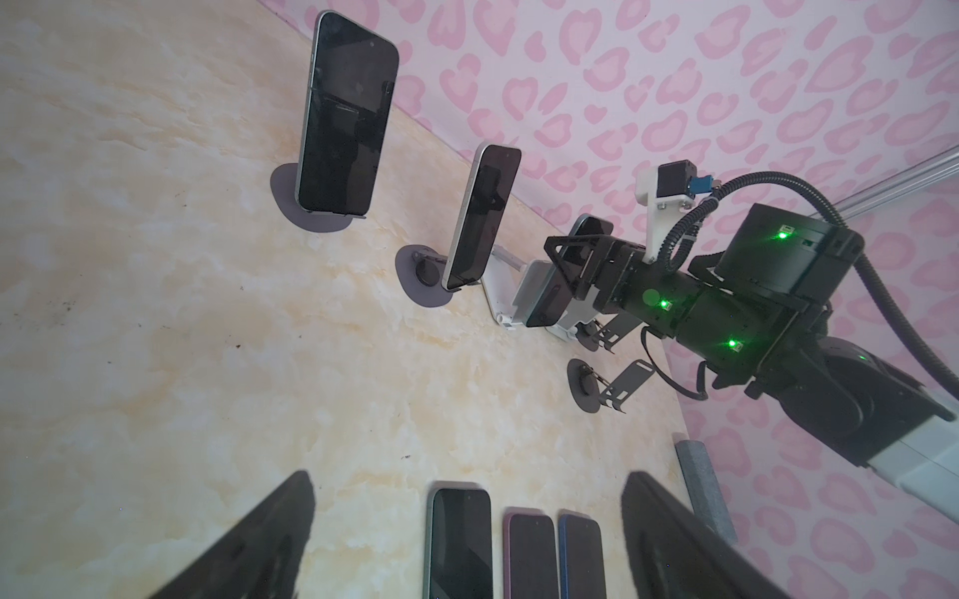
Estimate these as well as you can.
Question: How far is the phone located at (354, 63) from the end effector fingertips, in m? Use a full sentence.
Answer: Distance from the claw tips to the phone located at (354, 63) is estimated at 0.306 m.

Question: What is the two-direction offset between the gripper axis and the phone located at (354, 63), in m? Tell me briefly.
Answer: The gripper should go 0.093 m left and 0.125 m up.

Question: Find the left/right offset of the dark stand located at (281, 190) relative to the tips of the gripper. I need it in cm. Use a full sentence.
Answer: Relative to the jaws, the side-to-side position of the dark stand located at (281, 190) is 19.2 cm left.

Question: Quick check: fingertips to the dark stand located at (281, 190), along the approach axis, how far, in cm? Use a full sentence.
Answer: To be level with the dark stand located at (281, 190), the gripper must still advance 29.3 cm.

